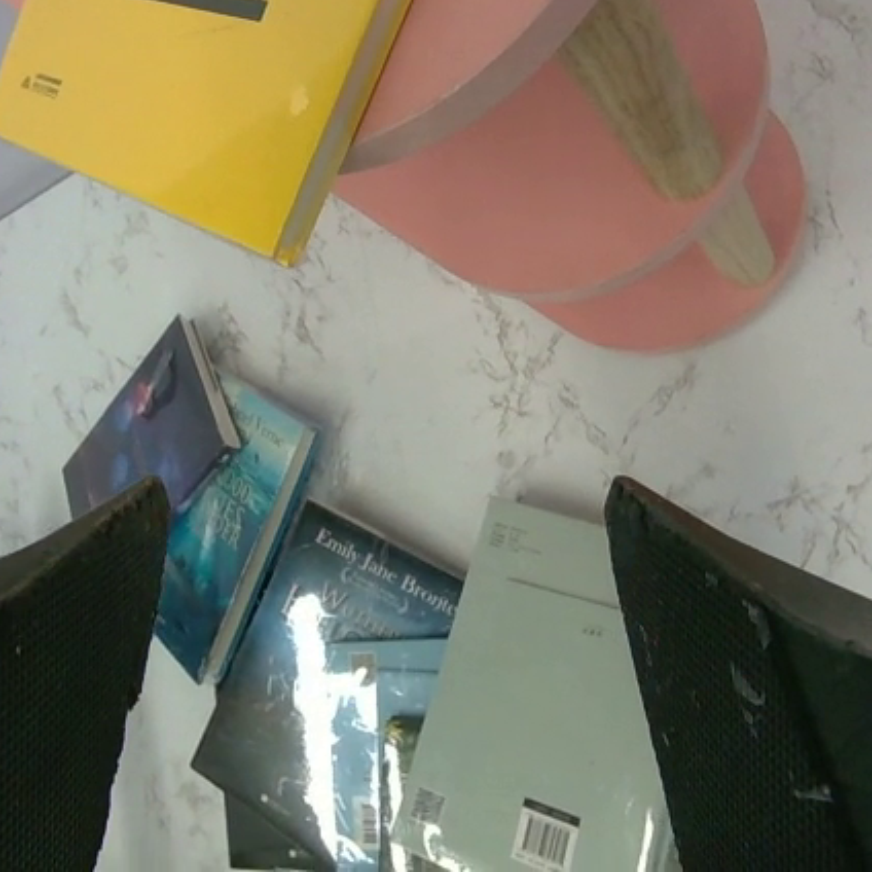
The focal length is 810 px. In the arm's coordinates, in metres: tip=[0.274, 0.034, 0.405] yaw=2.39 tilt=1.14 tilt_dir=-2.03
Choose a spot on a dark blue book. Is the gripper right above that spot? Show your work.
Dark blue book: pixel (340, 585)
Spot straight below the gripper: (741, 518)
Gap right in the image: about -0.263 m
Gap up in the image: about -0.043 m
Image right, in the arm's axes = (cos(yaw), sin(yaw)) = (cos(2.39), sin(2.39)) = (-0.731, 0.683)
Image up, in the arm's axes = (-sin(yaw), cos(yaw)) = (-0.683, -0.731)
Move = gap right * image right + gap up * image up = -0.263 * (-0.731, 0.683) + (-0.043) * (-0.683, -0.731) = (0.222, -0.148) m
Goal = tip + move = (0.274, 0.034) + (0.222, -0.148) = (0.496, -0.114) m
Length of the move = sqrt(0.222^2 + (-0.148)^2) = 0.267 m
Lined up (within 0.02 m)? 0.267 >= 0.02, so no
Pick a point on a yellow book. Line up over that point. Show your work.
Yellow book: pixel (206, 27)
Spot straight below the gripper: (741, 518)
Gap right in the image: about -0.066 m
Gap up in the image: about 0.129 m
Image right, in the arm's axes = (cos(yaw), sin(yaw)) = (cos(2.39), sin(2.39)) = (-0.731, 0.683)
Image up, in the arm's axes = (-sin(yaw), cos(yaw)) = (-0.683, -0.731)
Move = gap right * image right + gap up * image up = -0.066 * (-0.731, 0.683) + 0.129 * (-0.683, -0.731) = (-0.040, -0.139) m
Goal = tip + move = (0.274, 0.034) + (-0.040, -0.139) = (0.234, -0.105) m
Length of the move = sqrt((-0.040)^2 + (-0.139)^2) = 0.145 m
Already lined up (within 0.02 m)? 0.145 >= 0.02, so no
